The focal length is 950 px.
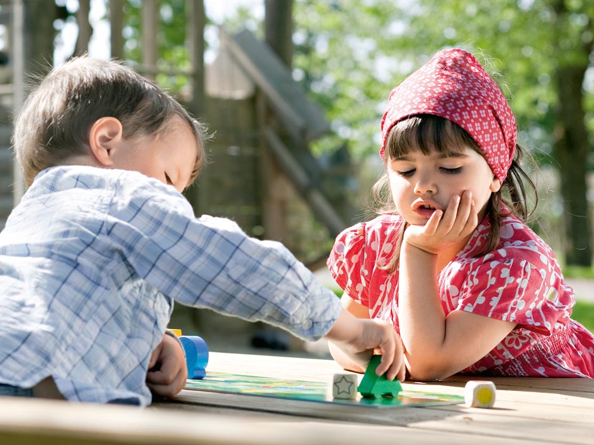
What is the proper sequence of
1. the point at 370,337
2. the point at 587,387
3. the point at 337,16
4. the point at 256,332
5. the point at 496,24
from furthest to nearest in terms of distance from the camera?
the point at 337,16 → the point at 496,24 → the point at 256,332 → the point at 587,387 → the point at 370,337

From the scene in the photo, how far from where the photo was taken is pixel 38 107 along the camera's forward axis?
2.17m

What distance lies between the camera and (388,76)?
2560cm

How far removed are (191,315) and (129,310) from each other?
8894 mm

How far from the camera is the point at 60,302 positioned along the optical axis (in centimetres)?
174

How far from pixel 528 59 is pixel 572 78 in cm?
234

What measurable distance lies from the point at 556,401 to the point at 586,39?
18.3 m

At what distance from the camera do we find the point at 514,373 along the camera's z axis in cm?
274

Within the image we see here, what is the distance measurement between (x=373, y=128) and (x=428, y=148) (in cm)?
2745

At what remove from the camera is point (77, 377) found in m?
1.71

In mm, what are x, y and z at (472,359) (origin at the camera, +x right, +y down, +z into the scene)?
(465, 363, 2503)

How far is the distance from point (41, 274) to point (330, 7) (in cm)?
2695

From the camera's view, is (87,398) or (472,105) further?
(472,105)

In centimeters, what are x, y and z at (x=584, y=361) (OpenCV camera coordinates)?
(89, 43, 294)

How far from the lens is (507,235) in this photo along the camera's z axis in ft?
8.87

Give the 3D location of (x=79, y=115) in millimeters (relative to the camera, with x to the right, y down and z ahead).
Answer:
(-481, -237, 2091)

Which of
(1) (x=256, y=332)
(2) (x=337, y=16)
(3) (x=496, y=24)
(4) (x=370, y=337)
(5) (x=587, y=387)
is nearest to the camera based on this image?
(4) (x=370, y=337)

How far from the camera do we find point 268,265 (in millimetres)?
1784

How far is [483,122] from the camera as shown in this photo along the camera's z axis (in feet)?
8.70

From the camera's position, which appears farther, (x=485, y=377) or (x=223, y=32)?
(x=223, y=32)

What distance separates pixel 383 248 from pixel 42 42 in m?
6.83

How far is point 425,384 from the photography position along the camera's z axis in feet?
8.03
